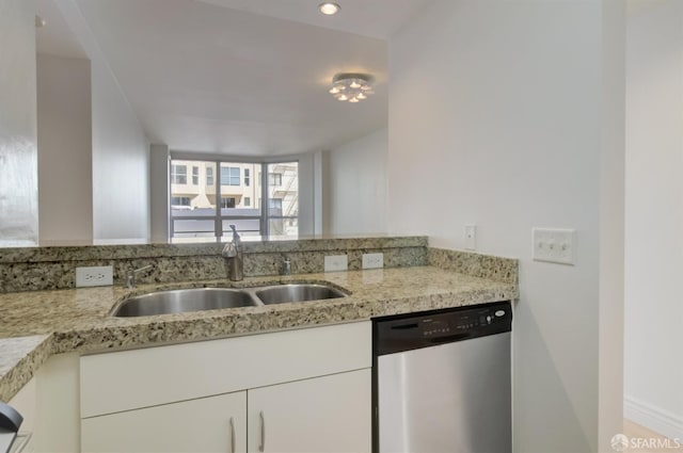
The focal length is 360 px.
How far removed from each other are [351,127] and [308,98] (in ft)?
4.74

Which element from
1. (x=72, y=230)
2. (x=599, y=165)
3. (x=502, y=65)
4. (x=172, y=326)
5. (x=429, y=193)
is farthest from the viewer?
(x=72, y=230)

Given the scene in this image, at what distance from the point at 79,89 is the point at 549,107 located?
2.88 m

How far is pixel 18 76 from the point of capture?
4.76 feet

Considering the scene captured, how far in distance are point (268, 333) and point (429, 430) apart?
0.69 meters

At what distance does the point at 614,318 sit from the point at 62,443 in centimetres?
160

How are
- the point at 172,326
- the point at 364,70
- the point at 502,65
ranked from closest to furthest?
1. the point at 172,326
2. the point at 502,65
3. the point at 364,70

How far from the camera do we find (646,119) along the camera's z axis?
207 centimetres

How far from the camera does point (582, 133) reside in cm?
116

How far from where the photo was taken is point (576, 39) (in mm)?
1176

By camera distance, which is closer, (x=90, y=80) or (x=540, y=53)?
(x=540, y=53)

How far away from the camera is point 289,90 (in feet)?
11.6

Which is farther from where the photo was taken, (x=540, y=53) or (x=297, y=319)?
(x=540, y=53)

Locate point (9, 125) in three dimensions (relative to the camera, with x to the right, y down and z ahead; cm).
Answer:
(-127, -39, 136)

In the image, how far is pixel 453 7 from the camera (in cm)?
173

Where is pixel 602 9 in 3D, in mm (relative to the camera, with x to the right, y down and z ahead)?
(819, -683, 1114)

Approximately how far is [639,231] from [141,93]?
4.31m

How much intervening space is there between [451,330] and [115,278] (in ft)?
4.28

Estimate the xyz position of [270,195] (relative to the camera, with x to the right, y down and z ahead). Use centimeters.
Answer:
(-160, -70, 800)

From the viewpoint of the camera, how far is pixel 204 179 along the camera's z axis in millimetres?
7590

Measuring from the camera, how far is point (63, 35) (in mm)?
2141

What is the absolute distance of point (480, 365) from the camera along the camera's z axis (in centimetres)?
135

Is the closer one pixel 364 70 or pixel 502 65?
pixel 502 65
